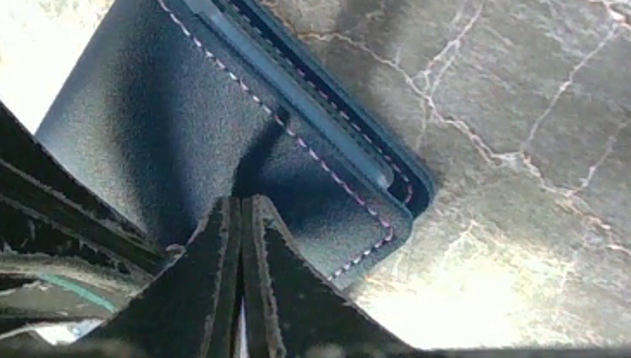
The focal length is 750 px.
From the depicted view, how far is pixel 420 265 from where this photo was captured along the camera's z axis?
0.514ft

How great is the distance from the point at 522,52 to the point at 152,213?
0.284 ft

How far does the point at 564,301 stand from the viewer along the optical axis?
14.4cm

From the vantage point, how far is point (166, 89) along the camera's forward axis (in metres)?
0.15

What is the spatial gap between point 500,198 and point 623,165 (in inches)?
0.88

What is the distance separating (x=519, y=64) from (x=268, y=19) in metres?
0.05

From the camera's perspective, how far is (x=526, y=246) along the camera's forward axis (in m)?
0.14

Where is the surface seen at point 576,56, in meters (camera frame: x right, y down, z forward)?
(0.041, -0.020, 0.122)

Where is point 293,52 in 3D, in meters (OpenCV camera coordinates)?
(-0.005, -0.025, 0.143)

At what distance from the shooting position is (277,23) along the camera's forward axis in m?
0.14

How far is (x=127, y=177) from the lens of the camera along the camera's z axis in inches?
6.56

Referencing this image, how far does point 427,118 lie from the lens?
5.52 inches

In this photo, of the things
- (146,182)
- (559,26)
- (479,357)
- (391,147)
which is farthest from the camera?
(146,182)

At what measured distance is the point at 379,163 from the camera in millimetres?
145

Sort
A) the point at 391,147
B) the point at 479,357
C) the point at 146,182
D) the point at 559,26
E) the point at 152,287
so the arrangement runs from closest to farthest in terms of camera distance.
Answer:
the point at 479,357 → the point at 152,287 → the point at 559,26 → the point at 391,147 → the point at 146,182

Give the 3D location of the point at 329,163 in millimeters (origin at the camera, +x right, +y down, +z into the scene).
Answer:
(2, -3, 141)

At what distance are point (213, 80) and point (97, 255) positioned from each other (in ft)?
0.13

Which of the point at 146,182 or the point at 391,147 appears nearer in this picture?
the point at 391,147

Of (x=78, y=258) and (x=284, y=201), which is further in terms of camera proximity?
(x=284, y=201)

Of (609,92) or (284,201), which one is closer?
(609,92)

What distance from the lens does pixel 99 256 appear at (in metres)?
0.13

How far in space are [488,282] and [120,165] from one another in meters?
0.08
